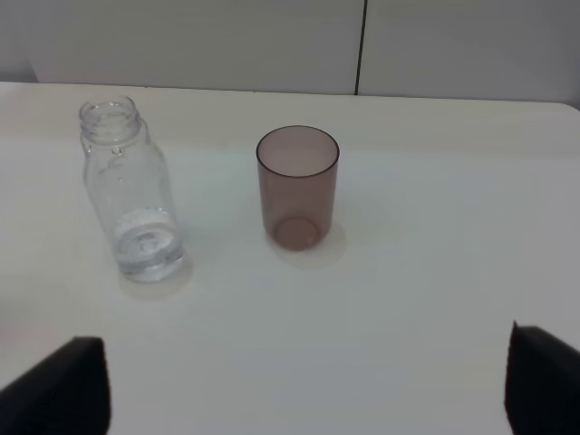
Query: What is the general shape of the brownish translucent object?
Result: Roughly cylindrical, tapering slightly downwards
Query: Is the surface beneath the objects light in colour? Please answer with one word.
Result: Yes
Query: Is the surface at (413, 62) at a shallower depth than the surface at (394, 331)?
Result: no
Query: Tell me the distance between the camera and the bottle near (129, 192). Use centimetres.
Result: about 41.9 cm
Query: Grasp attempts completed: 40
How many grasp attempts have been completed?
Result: 40 grasp attempts
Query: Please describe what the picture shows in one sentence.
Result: A clear, empty bottle without a cap and a translucent brownish cup stand on a white table, with dark gripper fingers visible at the lower corners.
